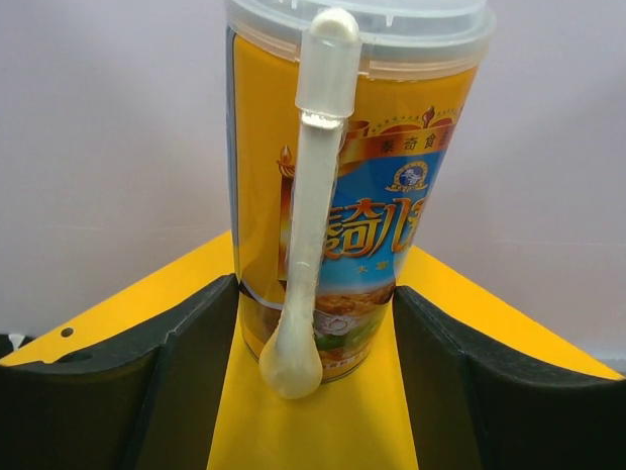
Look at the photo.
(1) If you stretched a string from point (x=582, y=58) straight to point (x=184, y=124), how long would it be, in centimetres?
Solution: 31.1 cm
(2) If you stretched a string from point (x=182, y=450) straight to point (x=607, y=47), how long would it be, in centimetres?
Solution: 37.4 cm
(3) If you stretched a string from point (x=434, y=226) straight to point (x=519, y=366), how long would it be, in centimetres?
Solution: 34.2 cm
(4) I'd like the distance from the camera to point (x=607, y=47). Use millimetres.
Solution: 292 mm
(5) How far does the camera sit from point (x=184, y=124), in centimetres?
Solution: 31.5 cm
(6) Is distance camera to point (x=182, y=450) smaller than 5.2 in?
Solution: Yes
